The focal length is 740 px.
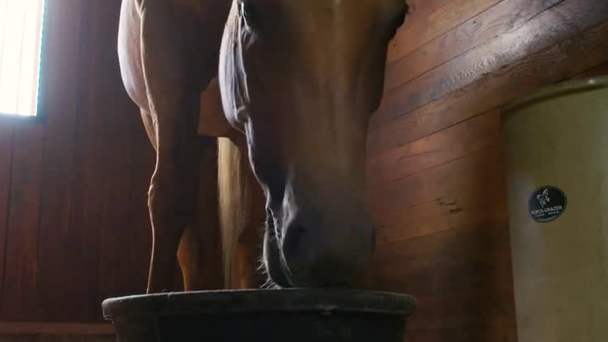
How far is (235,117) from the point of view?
1.40 meters

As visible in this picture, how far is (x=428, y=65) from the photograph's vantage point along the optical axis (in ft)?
7.98

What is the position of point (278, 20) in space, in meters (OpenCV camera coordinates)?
(-0.04, -0.23, 1.10)

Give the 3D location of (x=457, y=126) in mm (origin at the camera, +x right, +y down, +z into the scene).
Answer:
(452, -134, 2235)

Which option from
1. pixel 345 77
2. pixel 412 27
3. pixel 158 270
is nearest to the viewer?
pixel 345 77

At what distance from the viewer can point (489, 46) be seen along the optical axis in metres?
2.14

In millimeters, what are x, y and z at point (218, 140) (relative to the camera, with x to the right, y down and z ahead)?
(-278, -101, 2396)

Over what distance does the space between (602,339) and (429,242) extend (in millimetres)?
986

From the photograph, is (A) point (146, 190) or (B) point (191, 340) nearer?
(B) point (191, 340)

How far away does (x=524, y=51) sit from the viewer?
2007 mm

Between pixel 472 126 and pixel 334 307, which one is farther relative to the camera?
pixel 472 126

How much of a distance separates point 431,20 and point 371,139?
0.51 m

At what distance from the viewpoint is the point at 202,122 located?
2.03m

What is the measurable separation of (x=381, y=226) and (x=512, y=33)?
0.88 meters

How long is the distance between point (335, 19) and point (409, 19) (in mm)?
1561

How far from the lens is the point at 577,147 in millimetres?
1439

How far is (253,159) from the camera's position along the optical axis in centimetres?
119

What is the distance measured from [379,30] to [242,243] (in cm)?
123

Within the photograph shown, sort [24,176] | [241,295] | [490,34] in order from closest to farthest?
1. [241,295]
2. [490,34]
3. [24,176]

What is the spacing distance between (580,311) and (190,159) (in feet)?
2.94

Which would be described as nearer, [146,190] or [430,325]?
[430,325]

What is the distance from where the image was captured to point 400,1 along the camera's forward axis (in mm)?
1144

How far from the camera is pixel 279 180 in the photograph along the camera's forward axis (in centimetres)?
114
